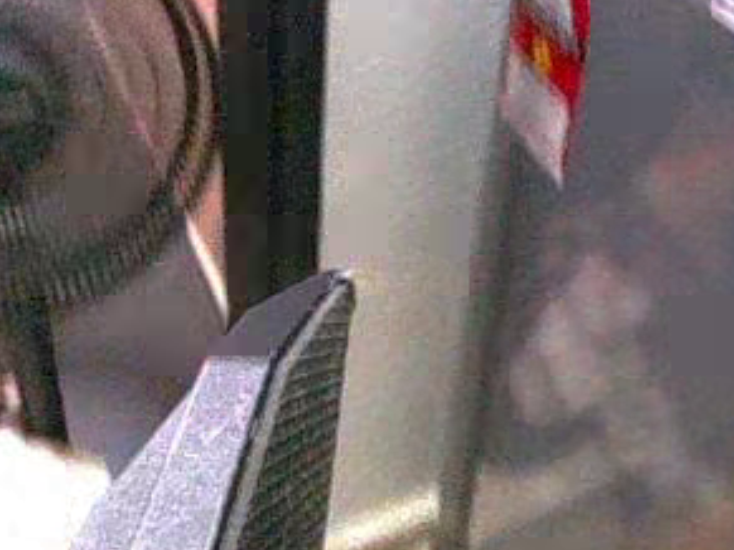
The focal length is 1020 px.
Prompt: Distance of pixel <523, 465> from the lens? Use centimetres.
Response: 61.6 centimetres

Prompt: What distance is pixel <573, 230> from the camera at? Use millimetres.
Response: 498 millimetres

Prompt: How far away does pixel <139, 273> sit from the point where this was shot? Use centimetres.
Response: 85.5 centimetres

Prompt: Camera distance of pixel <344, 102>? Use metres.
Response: 0.707 metres

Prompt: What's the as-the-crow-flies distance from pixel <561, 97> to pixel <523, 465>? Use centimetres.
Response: 24.0 centimetres

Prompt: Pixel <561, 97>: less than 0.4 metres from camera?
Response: no

